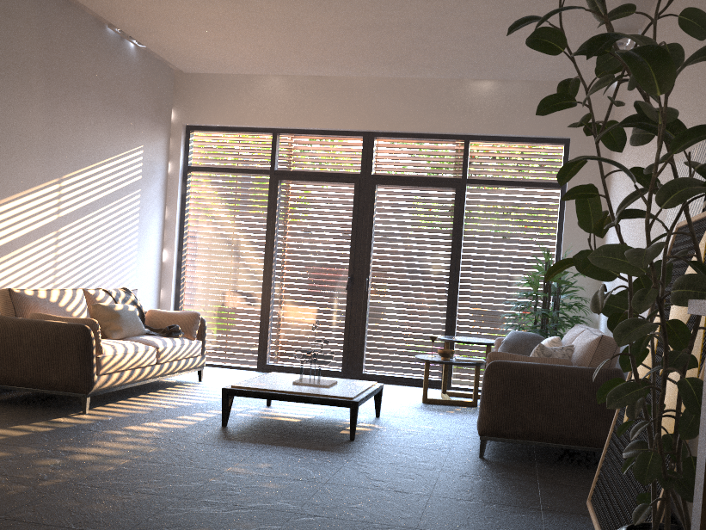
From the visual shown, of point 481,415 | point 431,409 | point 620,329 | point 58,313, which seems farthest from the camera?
point 431,409

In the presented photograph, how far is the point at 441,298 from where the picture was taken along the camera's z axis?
28.8ft

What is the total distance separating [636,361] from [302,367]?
11.9ft

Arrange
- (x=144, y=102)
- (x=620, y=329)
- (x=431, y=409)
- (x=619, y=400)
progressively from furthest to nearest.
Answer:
(x=144, y=102), (x=431, y=409), (x=619, y=400), (x=620, y=329)

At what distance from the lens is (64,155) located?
726 cm

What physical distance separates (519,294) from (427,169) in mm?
2109

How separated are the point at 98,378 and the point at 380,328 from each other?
12.3ft

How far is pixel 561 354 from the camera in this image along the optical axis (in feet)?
17.9

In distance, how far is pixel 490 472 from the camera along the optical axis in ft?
15.7

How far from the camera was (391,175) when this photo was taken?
8959 millimetres

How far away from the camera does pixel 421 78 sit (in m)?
8.75

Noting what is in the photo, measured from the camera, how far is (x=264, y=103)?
9131 mm

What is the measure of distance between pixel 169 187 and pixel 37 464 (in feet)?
17.9

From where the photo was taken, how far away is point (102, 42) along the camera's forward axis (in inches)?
307

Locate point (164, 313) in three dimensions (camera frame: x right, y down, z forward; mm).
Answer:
(-1934, 502, 7867)

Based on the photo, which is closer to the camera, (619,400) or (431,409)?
(619,400)

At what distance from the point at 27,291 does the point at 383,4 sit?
3.72m

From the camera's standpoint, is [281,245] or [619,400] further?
[281,245]

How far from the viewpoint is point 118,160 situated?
8.20 m

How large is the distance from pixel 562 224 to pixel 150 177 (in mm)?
4726

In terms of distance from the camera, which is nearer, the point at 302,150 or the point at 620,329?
the point at 620,329

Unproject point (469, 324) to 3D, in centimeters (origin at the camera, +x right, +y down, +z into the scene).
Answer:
(135, 69, 870)

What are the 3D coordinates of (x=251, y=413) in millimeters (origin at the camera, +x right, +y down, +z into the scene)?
(-846, 1238, 6317)
